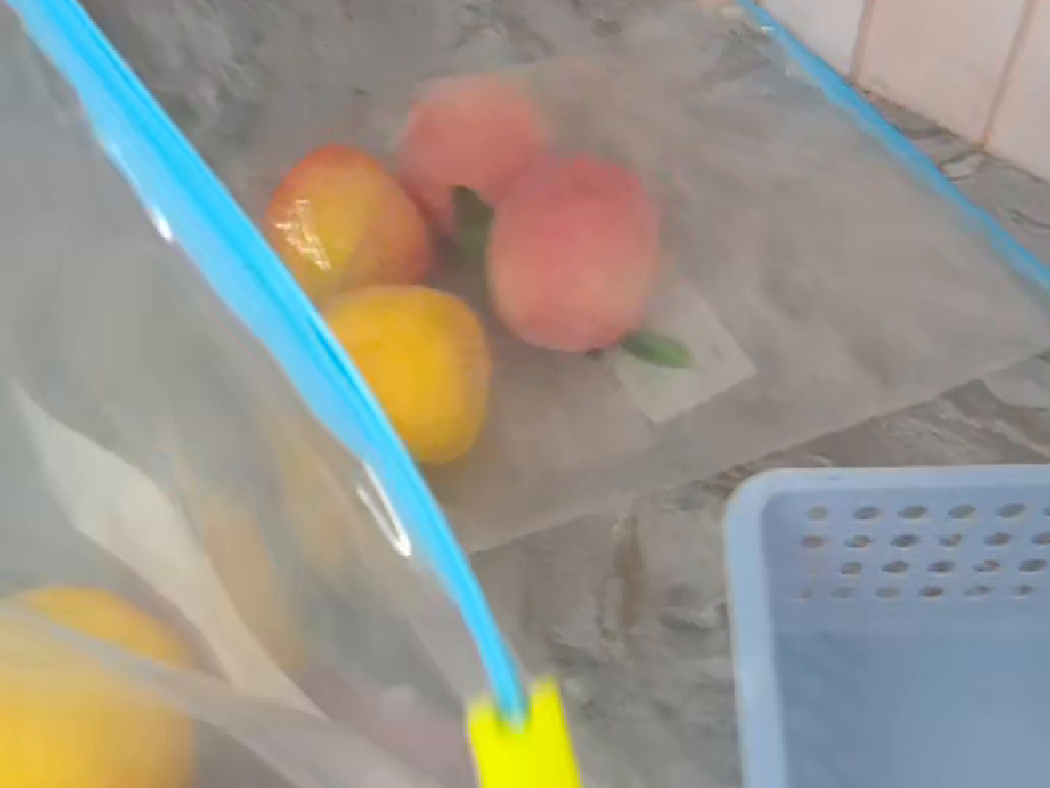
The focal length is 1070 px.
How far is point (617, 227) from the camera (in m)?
0.44
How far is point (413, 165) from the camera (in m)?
0.48
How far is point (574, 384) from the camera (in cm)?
46.6
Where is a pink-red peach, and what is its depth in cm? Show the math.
Pixel: (574, 253)
Endpoints: (572, 157), (572, 350)
Apparent size = 350 - 157 = 193 px
Real size ≈ 7.6 cm
Depth = focal length · real size / apparent size = 1070 · 7.6 / 193 = 42.1 cm
